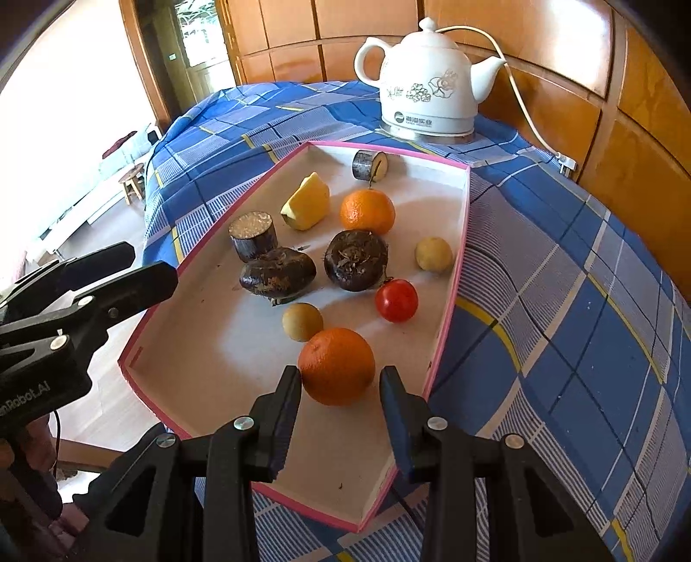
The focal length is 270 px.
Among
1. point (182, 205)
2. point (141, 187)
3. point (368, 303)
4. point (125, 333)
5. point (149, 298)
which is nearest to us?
point (149, 298)

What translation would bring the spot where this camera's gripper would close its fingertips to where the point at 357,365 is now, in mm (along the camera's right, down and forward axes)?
(7, -8, -11)

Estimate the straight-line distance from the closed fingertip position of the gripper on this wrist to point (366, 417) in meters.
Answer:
0.030

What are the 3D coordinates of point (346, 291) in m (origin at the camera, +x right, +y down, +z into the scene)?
(0.004, -0.007, 0.181)

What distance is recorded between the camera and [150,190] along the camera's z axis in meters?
0.370

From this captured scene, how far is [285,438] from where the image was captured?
82 millimetres

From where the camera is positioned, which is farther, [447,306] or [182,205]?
[182,205]

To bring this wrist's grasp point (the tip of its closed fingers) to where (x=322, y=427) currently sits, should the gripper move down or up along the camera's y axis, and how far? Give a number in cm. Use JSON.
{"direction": "down", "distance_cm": 3.2}

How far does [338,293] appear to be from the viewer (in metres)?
0.181

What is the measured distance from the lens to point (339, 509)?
107 mm

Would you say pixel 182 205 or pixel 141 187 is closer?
pixel 182 205

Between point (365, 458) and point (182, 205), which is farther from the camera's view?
point (182, 205)

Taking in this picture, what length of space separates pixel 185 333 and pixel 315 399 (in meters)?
0.120

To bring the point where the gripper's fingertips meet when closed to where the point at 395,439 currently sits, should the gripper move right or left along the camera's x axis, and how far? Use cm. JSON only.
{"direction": "right", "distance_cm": 1.9}

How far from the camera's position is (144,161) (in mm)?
1380

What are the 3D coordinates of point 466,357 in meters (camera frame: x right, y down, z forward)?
(0.073, 0.031, 0.138)

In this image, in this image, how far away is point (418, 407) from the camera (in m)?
0.088

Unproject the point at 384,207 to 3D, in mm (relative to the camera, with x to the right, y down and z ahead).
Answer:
(31, -67, 179)

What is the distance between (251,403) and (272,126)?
1.356 ft

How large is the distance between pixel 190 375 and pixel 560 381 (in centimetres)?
26.0

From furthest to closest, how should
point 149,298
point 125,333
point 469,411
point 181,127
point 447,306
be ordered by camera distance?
point 125,333
point 181,127
point 447,306
point 469,411
point 149,298

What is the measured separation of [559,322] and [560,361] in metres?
0.034

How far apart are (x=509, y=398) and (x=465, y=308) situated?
0.064m

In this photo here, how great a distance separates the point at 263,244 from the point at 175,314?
8.9 centimetres

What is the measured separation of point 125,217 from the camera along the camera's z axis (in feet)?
4.509

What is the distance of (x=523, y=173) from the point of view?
25.1cm

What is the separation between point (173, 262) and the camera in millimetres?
224
